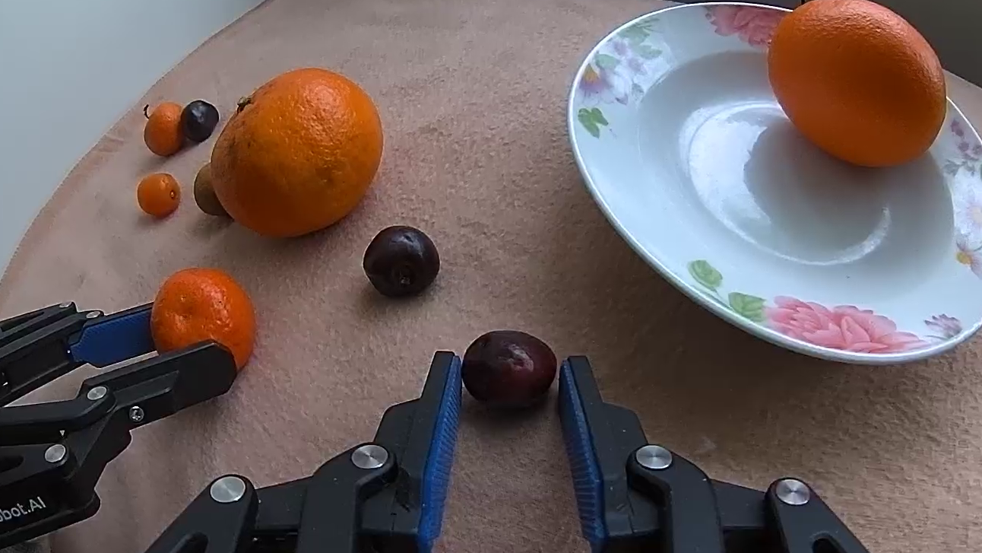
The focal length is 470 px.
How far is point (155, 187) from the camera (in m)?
0.200
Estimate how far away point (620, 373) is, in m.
0.125
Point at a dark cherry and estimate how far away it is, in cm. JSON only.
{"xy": [199, 118], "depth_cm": 24.4}
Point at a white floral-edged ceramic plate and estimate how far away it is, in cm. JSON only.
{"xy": [828, 259], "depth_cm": 12.8}
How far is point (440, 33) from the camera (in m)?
0.256
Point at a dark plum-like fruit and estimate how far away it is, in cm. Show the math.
Position in the image: (508, 365)
Edge pixels: (509, 330), (509, 408)
Span in the image = 408 - 330 = 78 px
Actual span ≈ 2.0 cm
Depth = focal length · actual span / span in the image = 470 · 2.0 / 78 = 12.1 cm
